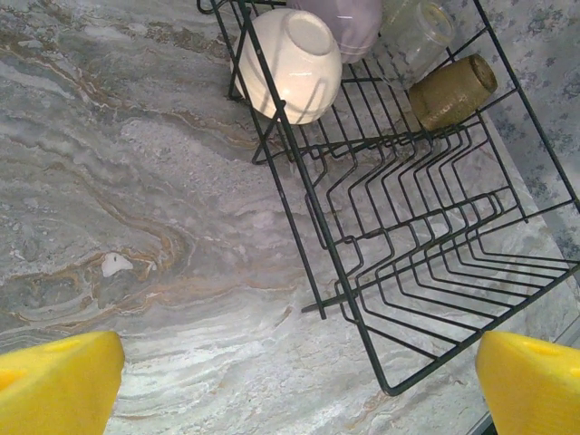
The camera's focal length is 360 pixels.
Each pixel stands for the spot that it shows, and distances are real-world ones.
the spot at pixel (72, 356) to the spot at pixel (241, 358) dist: 239 millimeters
the spot at pixel (432, 208) depth estimate: 450 millimeters
the spot at pixel (72, 356) distance to camera: 75 millimeters
